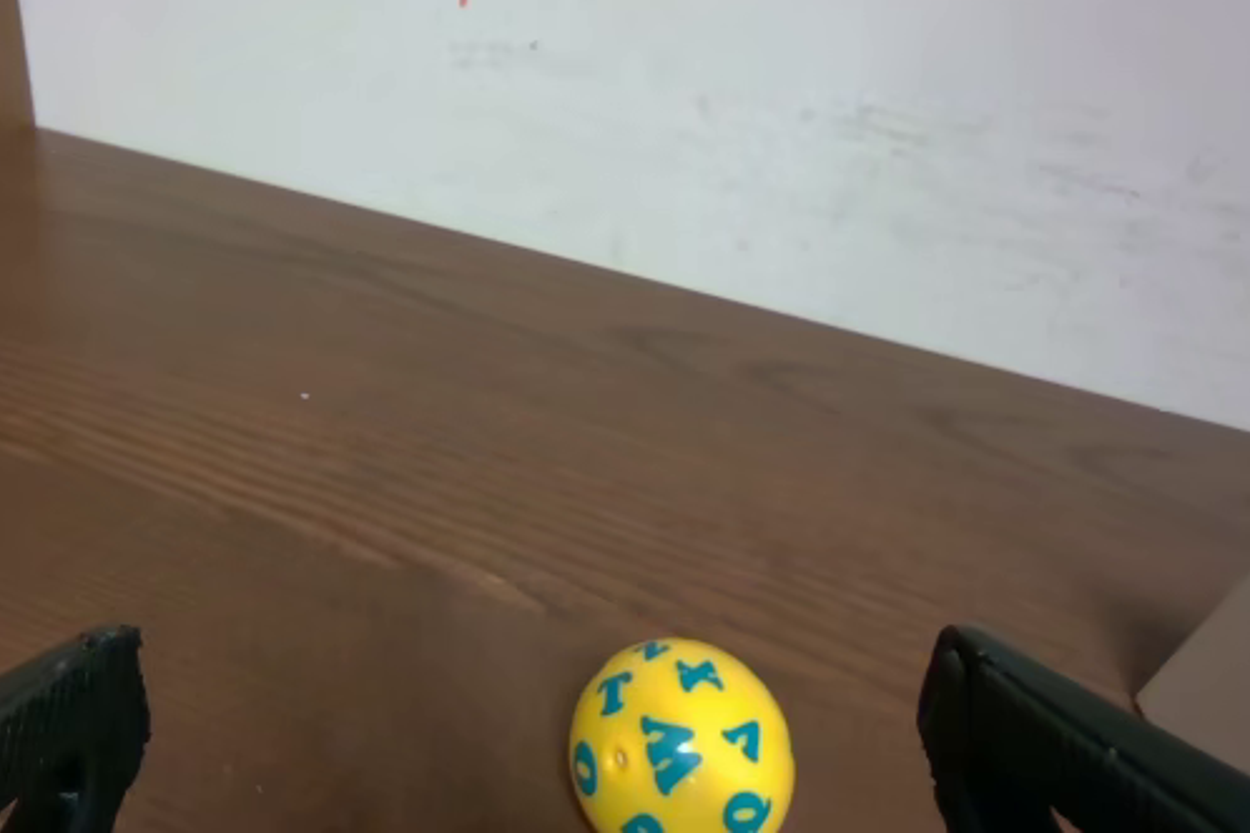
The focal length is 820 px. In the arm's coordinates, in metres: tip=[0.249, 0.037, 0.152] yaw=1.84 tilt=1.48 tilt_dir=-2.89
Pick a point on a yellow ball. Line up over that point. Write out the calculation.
Yellow ball: pixel (681, 758)
Where the gripper would land: below the picture
Error right in the picture ≈ 0.062 m
Error up in the picture ≈ 0.065 m
Picture right, in the arm's axes = (cos(yaw), sin(yaw)) = (cos(1.84), sin(1.84)) = (-0.266, 0.964)
Picture up, in the arm's axes = (-sin(yaw), cos(yaw)) = (-0.964, -0.266)
Move = error right × picture right + error up × picture up = 0.062 × (-0.266, 0.964) + 0.065 × (-0.964, -0.266) = (-0.079, 0.042) m
Target = tip + move = (0.249, 0.037) + (-0.079, 0.042) = (0.170, 0.079) m
Length of the move = √((-0.079)² + 0.042²) = 0.089 m
Lined up before the move (within 0.02 m)? 0.089 ≥ 0.02, so no
